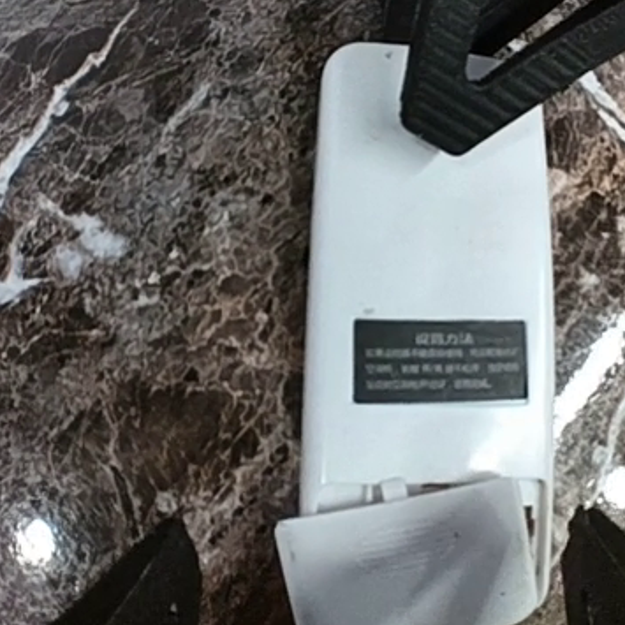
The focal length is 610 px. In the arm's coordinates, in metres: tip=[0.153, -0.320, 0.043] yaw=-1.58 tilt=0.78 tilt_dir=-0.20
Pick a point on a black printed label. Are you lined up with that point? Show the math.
Black printed label: pixel (409, 361)
Where the gripper would land if lowered straight down: (372, 537)
Gap right in the image: about 0.009 m
Gap up in the image: about 0.035 m
Image right, in the arm's axes = (cos(yaw), sin(yaw)) = (cos(-1.58), sin(-1.58)) = (-0.009, -1.000)
Image up, in the arm's axes = (-sin(yaw), cos(yaw)) = (1.000, -0.009)
Move = gap right * image right + gap up * image up = 0.009 * (-0.009, -1.000) + 0.035 * (1.000, -0.009) = (0.035, -0.009) m
New position = tip + move = (0.153, -0.320) + (0.035, -0.009) = (0.188, -0.329) m
Length of the move = sqrt(0.035^2 + (-0.009)^2) = 0.036 m
Lined up (within 0.02 m)? 0.036 >= 0.02, so no
